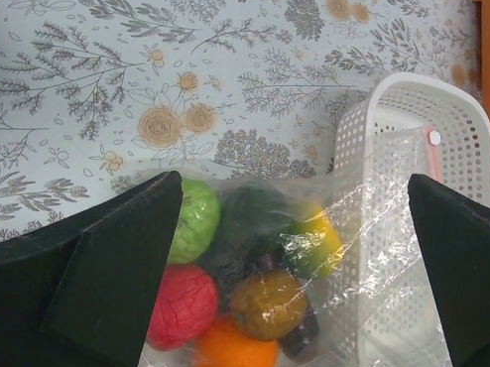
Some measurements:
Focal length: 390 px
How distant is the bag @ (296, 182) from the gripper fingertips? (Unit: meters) About 0.239 m straight-line.
